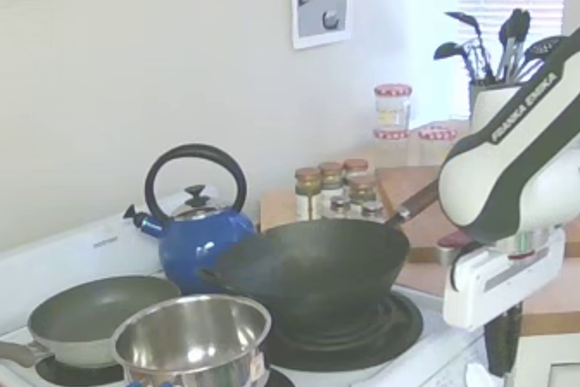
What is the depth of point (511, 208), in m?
0.59
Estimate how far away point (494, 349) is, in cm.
81.3
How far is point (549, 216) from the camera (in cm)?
61.5
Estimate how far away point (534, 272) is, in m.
0.79
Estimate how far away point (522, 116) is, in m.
0.55
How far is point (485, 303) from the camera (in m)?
0.74
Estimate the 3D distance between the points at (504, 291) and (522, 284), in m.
0.04
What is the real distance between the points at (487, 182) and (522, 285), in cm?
24.2
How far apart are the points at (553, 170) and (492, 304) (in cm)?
19.9
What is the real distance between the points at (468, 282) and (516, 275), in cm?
9.1
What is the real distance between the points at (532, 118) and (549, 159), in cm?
3.6
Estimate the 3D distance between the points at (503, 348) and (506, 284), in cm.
9.0
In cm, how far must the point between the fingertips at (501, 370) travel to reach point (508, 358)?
2.6
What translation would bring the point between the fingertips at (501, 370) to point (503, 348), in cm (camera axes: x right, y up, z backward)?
-0.9, 3.2, 2.9
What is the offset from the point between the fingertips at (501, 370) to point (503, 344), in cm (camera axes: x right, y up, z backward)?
-1.0, 3.7, 3.2
